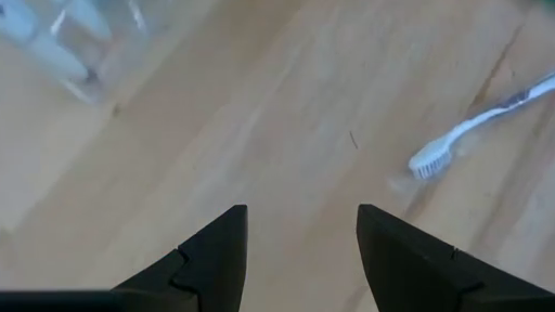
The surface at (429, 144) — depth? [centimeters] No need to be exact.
It's 23 centimetres away.

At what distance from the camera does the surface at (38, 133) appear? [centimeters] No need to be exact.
21 centimetres.

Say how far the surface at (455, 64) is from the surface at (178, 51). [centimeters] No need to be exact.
~20 centimetres

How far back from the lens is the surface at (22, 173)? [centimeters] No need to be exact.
Looks like 20 centimetres.

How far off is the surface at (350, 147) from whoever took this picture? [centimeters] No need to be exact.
It's about 23 centimetres away.

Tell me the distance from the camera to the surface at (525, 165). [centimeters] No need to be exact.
25 centimetres.

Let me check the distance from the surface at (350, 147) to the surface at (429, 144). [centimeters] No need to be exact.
Estimated: 5 centimetres.

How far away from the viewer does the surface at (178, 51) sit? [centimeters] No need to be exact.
Roughly 23 centimetres.

